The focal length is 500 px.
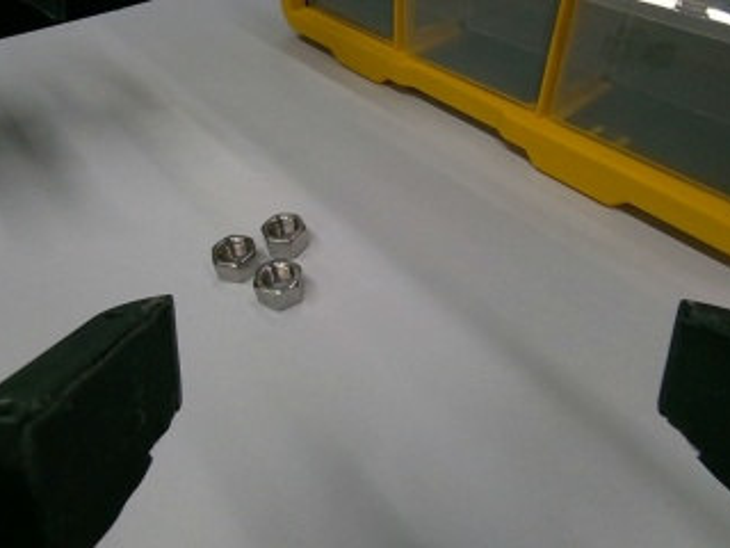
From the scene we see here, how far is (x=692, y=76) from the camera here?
0.706ft

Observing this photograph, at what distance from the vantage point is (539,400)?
0.190 metres

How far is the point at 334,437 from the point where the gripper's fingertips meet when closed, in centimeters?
9.3

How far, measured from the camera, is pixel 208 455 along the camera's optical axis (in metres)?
0.183

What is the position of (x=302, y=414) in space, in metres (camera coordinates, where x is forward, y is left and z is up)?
(0.192, 0.024, -0.054)

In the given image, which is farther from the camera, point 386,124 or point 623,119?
point 386,124

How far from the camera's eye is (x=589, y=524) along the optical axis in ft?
0.523

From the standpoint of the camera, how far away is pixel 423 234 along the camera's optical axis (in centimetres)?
25.7

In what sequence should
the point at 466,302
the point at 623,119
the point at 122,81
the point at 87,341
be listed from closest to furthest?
the point at 87,341, the point at 466,302, the point at 623,119, the point at 122,81

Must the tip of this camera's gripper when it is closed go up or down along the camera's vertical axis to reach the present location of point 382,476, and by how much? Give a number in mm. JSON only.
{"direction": "down", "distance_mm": 65}

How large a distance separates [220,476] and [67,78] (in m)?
0.375

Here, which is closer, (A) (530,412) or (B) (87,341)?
(B) (87,341)

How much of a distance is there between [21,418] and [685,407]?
0.098 metres

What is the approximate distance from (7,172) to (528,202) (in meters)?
0.321

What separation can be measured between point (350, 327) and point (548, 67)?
0.571ft

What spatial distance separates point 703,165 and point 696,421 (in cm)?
19.5

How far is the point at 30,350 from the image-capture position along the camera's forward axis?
220 mm

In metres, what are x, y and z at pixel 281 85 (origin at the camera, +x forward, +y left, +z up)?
(0.378, 0.063, 0.143)

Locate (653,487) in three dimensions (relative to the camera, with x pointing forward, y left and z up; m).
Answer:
(0.166, -0.098, -0.072)

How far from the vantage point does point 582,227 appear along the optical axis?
0.834 ft

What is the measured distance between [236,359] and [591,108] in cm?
21.8

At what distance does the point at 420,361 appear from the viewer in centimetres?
20.5

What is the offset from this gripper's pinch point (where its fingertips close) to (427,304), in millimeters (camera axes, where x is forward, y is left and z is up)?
(113, -19, -8)

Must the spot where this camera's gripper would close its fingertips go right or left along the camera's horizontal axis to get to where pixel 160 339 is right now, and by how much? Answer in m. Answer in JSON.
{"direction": "left", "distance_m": 0.043}

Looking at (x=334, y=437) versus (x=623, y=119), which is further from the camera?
(x=623, y=119)

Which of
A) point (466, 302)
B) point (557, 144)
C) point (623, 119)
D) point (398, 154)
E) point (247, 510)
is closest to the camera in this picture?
point (247, 510)

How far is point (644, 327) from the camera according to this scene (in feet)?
0.688
